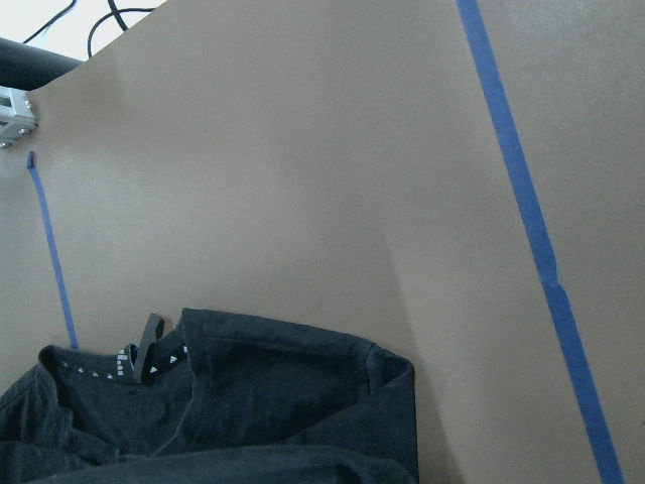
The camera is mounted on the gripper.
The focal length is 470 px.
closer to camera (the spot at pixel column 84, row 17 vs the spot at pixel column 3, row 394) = The spot at pixel column 3, row 394.
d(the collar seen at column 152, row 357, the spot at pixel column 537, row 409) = 10.9 inches.
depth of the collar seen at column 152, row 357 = 14.6 inches.
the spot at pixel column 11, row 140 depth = 17.3 inches.
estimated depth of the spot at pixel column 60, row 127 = 16.5 inches.
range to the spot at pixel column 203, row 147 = 13.5 inches.
